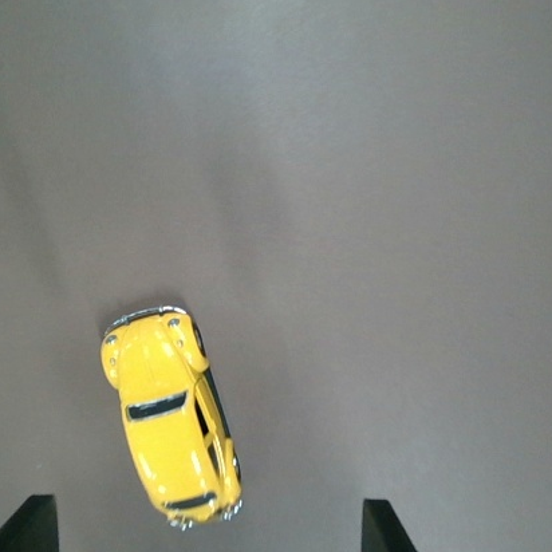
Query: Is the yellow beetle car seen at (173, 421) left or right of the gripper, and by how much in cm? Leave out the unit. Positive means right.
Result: -2.2
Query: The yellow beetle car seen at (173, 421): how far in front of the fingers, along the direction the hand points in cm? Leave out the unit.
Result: 6.9
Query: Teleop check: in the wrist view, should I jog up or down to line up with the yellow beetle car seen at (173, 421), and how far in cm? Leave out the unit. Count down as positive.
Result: -0.7
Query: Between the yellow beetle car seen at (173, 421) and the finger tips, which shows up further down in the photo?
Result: the finger tips
